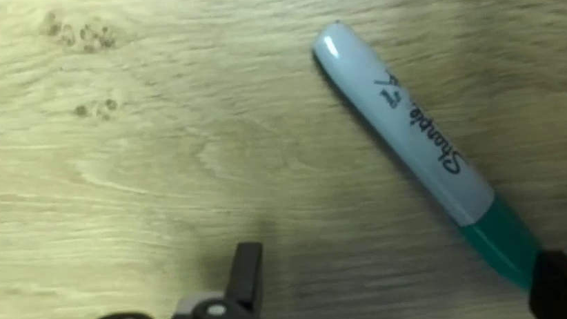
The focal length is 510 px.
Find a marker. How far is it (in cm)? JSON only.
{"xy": [410, 134], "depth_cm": 17.8}
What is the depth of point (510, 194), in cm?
20.5
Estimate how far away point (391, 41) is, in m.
0.180
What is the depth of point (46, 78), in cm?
18.9
